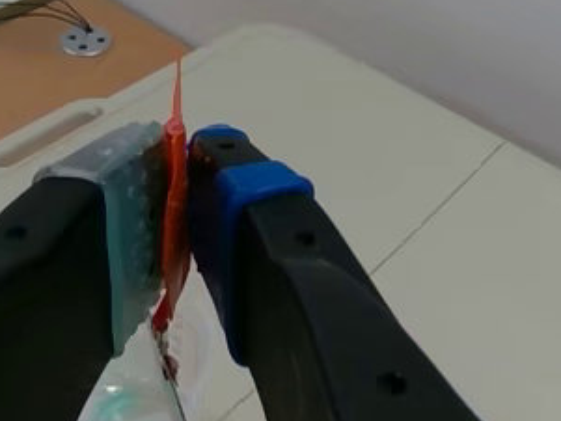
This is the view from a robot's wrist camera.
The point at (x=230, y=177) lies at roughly 105 mm from the camera.
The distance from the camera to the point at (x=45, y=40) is 1043 mm.
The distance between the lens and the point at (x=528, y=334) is 501 mm.
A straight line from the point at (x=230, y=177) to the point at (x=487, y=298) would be 443 mm long.
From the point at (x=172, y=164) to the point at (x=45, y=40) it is 1007 mm.
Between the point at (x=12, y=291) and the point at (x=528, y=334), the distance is 469 mm.
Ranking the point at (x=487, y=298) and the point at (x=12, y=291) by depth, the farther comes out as the point at (x=487, y=298).
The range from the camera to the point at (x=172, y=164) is 123 mm.
